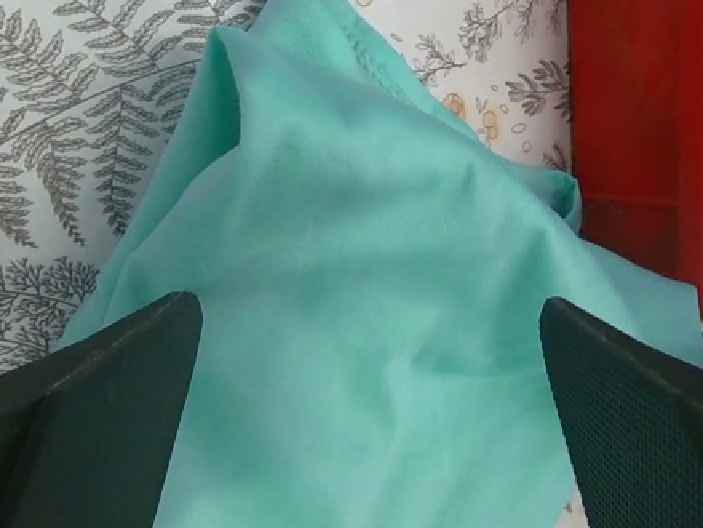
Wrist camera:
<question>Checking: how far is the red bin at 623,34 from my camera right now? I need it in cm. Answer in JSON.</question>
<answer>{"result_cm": 28.1}</answer>
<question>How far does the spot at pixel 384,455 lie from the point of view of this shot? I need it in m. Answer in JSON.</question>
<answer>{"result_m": 0.229}</answer>
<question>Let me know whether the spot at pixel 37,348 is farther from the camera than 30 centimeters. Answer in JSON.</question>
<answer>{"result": false}</answer>
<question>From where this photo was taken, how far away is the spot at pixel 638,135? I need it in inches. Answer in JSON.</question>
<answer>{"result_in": 11.3}</answer>
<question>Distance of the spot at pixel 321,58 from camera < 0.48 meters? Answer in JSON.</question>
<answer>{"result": true}</answer>
